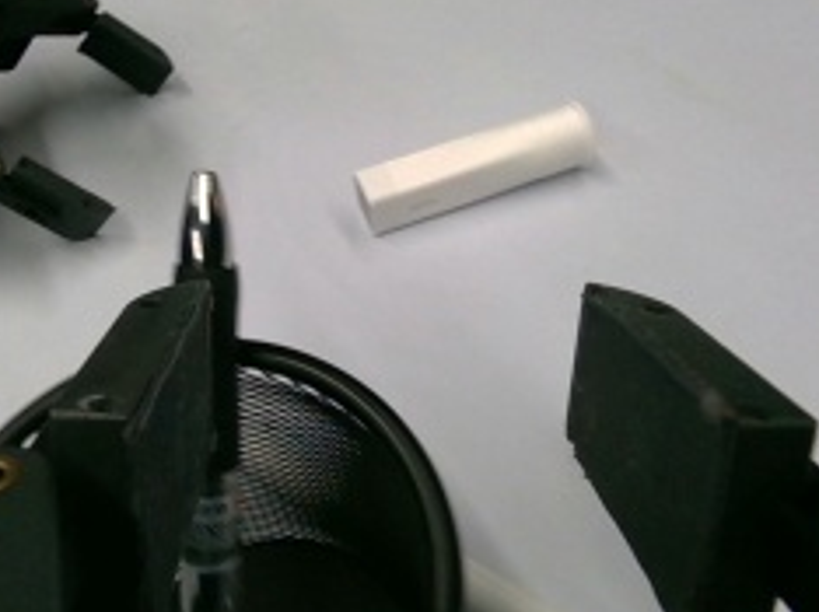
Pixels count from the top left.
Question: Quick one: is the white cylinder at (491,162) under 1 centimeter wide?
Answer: no

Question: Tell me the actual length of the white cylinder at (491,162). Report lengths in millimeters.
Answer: Best guess, 89 millimeters.

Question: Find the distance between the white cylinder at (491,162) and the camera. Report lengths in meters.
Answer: Roughly 0.280 meters from the viewpoint.

